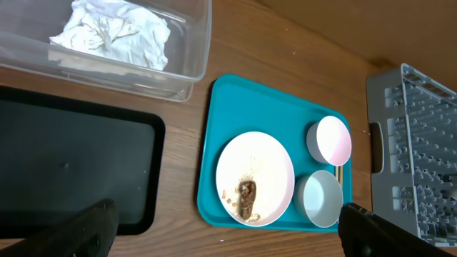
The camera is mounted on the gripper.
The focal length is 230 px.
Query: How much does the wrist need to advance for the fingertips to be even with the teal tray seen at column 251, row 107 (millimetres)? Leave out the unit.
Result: 416
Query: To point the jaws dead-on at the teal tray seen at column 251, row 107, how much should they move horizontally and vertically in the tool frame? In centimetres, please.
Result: 4.9 to the right, 11.3 down
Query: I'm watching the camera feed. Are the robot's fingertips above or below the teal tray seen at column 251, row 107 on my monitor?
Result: below
